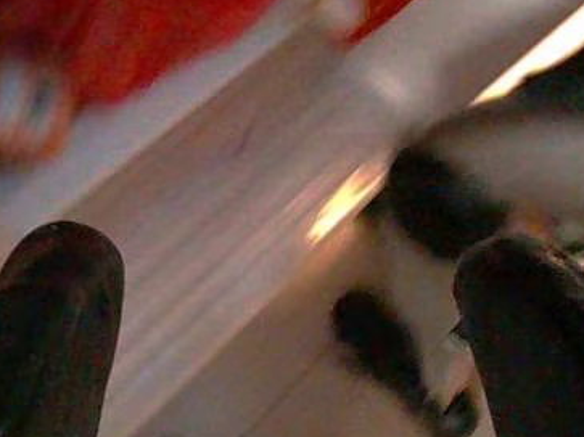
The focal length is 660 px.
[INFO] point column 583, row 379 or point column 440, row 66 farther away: point column 440, row 66
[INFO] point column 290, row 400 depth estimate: 694 mm
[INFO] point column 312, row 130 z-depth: 657 mm
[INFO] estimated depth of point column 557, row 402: 76 mm
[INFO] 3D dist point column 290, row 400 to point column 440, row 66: 375 mm
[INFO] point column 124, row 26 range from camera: 281 mm
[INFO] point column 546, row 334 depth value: 80 mm
